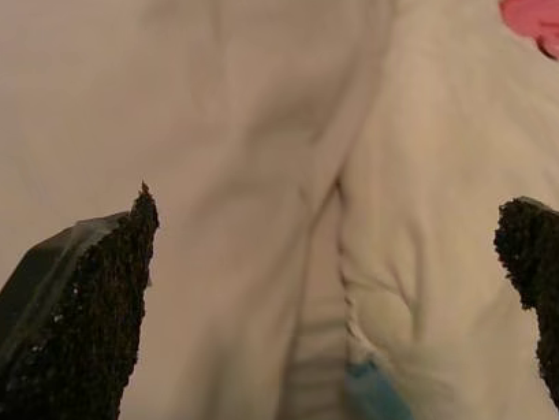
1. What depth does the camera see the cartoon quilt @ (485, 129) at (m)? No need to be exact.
0.31
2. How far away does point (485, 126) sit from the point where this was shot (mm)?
306
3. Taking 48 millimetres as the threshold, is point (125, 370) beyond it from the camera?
yes
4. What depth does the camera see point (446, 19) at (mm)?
352
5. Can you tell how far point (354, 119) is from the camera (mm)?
313
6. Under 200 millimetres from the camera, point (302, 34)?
no
